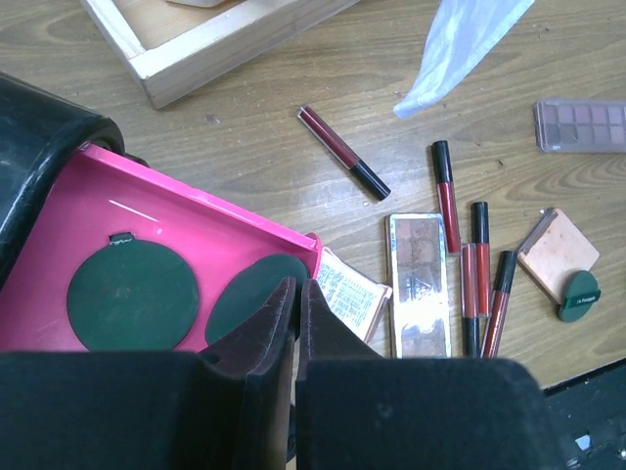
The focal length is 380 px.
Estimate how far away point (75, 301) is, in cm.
15.7
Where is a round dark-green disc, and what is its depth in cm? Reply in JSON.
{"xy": [133, 296], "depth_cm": 16.3}
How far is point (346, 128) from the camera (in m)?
0.34
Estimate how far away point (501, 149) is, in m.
0.37
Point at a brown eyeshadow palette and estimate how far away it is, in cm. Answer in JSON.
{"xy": [588, 126], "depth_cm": 38.6}
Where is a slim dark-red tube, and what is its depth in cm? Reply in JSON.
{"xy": [446, 188], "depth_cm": 33.9}
